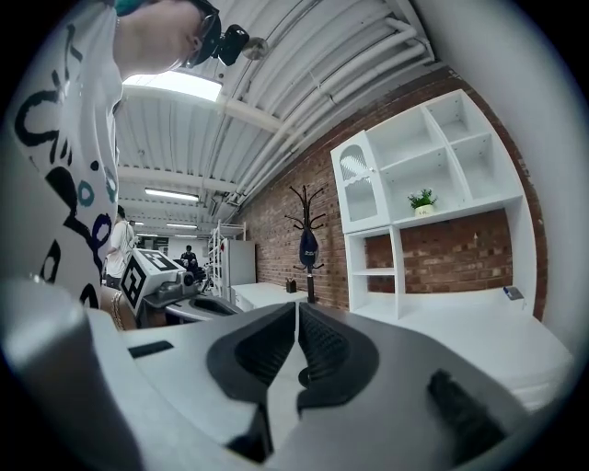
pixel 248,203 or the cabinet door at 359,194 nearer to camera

the cabinet door at 359,194

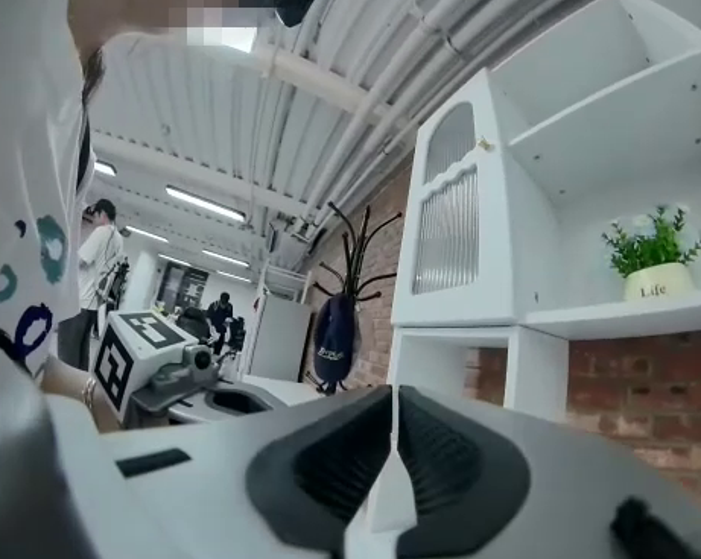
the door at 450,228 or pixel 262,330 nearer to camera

the door at 450,228

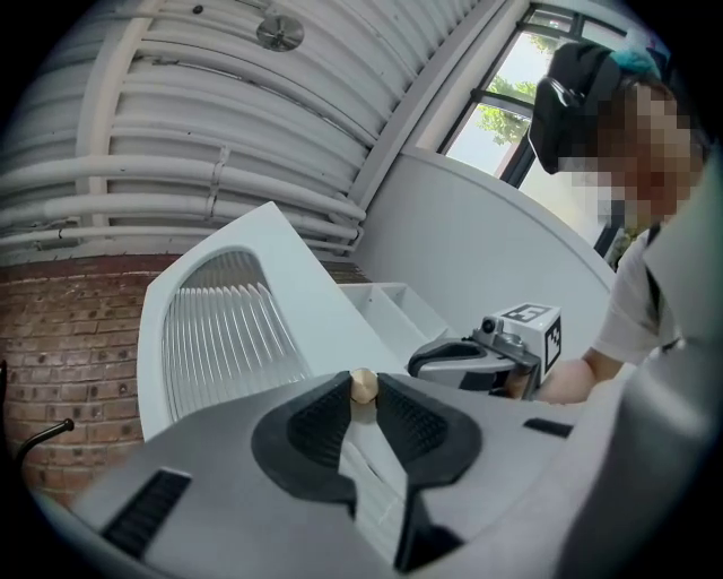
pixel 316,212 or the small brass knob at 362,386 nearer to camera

the small brass knob at 362,386

